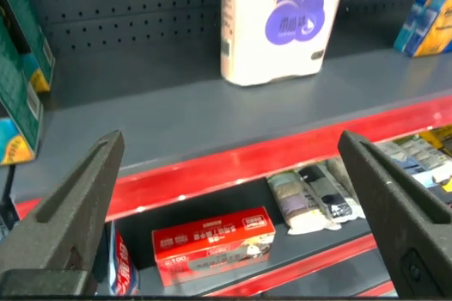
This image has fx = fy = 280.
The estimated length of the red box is 23.4 centimeters.
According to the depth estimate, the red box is 53.6 centimeters from the camera.
